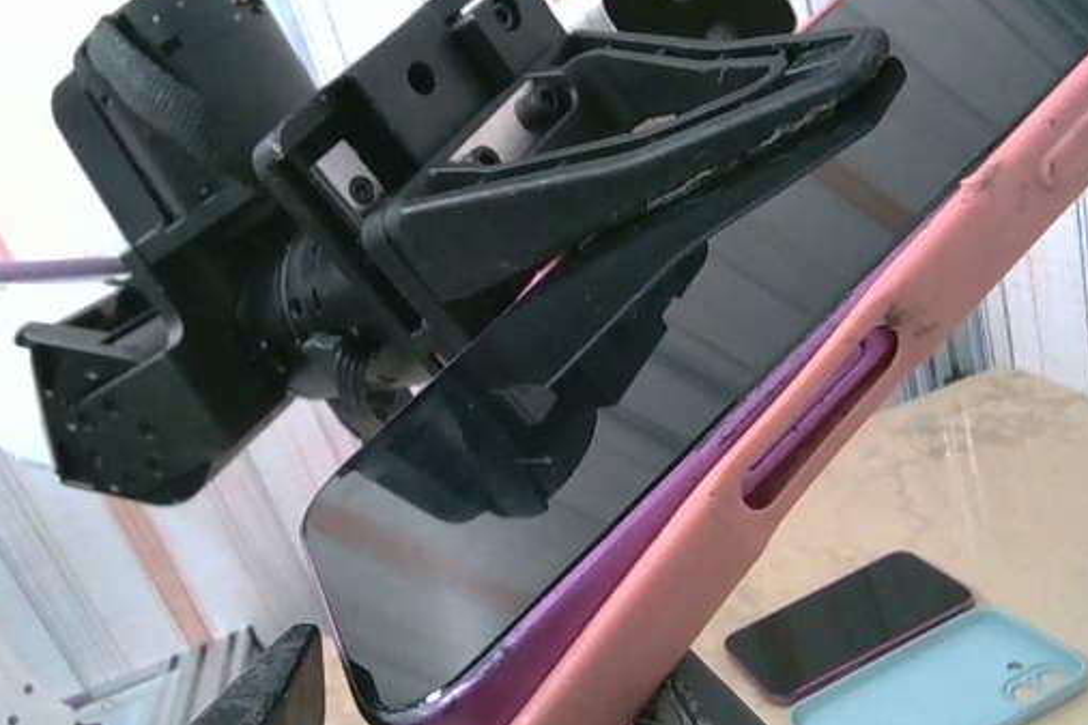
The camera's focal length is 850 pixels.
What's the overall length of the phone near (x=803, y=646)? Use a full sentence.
In real life, the phone near (x=803, y=646) is about 0.146 m long.
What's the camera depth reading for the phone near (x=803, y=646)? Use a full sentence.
The phone near (x=803, y=646) has a depth from the camera of 0.536 m.
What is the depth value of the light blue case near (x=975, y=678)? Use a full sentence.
The distance from the camera to the light blue case near (x=975, y=678) comes out to 0.472 m.
